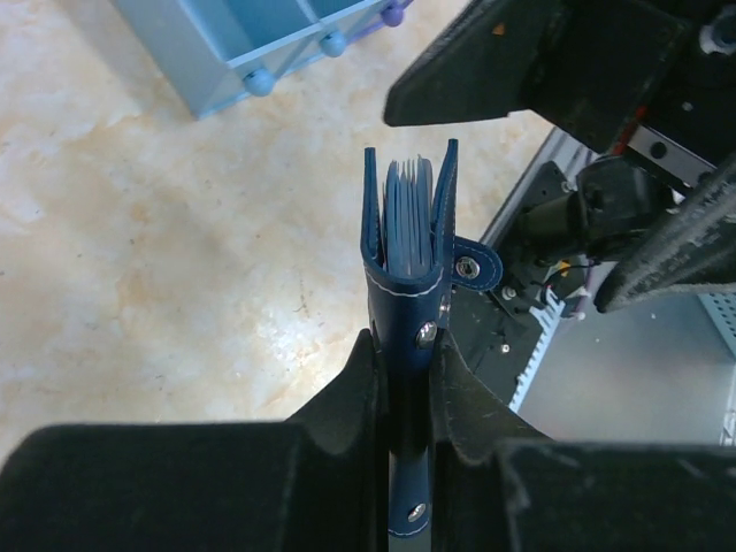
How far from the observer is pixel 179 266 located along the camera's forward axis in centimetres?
32.3

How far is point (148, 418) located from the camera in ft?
0.980

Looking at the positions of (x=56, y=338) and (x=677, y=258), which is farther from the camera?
(x=56, y=338)

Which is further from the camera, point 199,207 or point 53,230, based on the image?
point 199,207

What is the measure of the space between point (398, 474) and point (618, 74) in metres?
0.152

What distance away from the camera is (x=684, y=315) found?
0.679 m

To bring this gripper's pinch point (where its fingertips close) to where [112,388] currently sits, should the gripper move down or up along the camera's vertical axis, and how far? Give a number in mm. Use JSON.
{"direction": "down", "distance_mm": 44}

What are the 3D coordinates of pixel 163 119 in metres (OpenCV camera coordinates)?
(-0.131, -0.102, 0.332)

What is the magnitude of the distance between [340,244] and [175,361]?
0.478 feet

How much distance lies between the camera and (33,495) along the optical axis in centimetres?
3.4

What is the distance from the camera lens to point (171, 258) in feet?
1.052

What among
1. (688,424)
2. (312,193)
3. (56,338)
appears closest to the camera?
(56,338)

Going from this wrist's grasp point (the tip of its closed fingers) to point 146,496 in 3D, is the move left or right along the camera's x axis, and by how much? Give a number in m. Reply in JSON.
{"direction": "left", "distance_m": 0.027}

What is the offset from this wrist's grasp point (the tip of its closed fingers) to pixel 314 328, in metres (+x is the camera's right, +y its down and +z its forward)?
(-0.051, 0.019, 0.217)

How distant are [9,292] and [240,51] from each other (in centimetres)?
21.5

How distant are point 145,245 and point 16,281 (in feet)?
0.217

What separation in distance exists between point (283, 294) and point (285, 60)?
16.1 cm

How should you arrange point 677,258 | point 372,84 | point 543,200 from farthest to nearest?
point 543,200, point 372,84, point 677,258

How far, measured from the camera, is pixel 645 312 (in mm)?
621

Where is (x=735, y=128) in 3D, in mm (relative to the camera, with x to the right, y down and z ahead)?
(121, -49, 153)

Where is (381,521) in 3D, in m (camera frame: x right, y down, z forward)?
(0.003, 0.050, 0.101)

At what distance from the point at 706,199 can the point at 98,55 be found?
1.121ft

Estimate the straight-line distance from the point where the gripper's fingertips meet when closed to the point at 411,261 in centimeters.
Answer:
4.8

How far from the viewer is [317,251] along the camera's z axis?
378 mm

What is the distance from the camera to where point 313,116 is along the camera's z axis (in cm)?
39.6

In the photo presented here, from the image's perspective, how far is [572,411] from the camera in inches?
19.93

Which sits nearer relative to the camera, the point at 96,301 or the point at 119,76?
the point at 96,301
